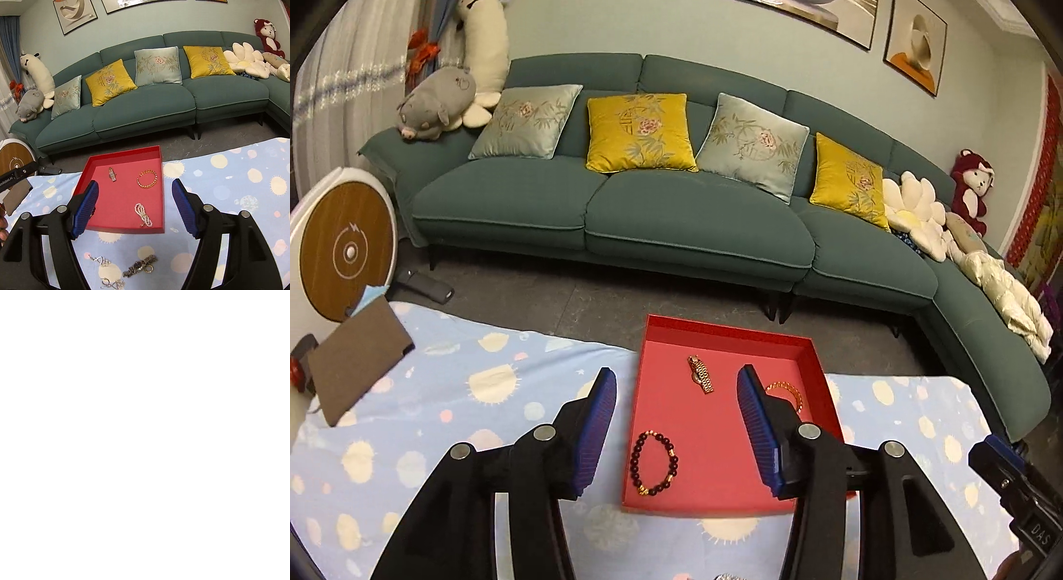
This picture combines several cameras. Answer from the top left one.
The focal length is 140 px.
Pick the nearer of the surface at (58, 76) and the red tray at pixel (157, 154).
The red tray at pixel (157, 154)

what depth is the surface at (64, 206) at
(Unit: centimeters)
7.1 cm

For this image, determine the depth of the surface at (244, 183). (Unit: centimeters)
27.3 cm

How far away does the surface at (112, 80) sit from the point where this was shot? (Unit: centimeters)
111.8 cm

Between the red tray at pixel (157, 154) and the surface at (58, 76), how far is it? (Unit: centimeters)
172.4 cm

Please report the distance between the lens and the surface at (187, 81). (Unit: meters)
1.044 m

